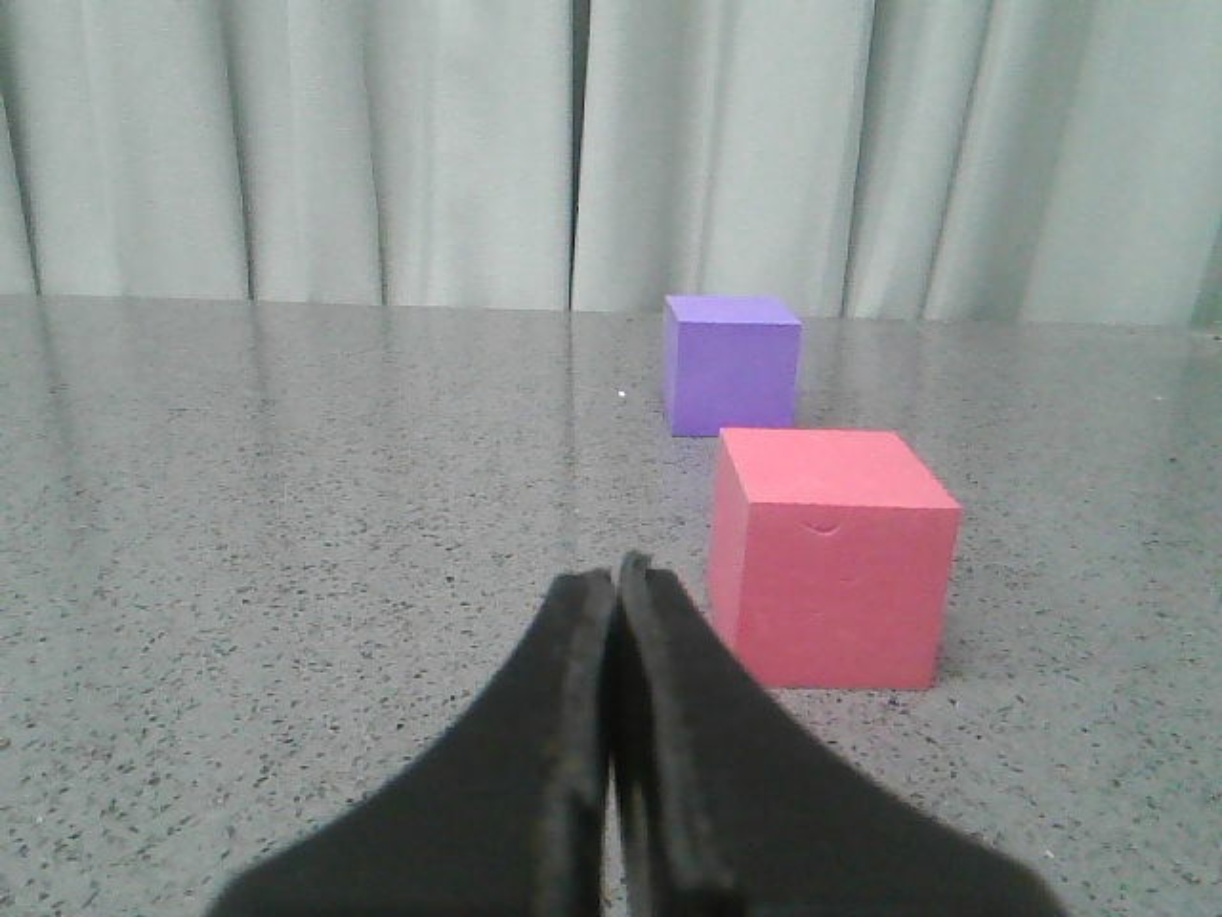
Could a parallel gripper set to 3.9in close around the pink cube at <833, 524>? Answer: Yes.
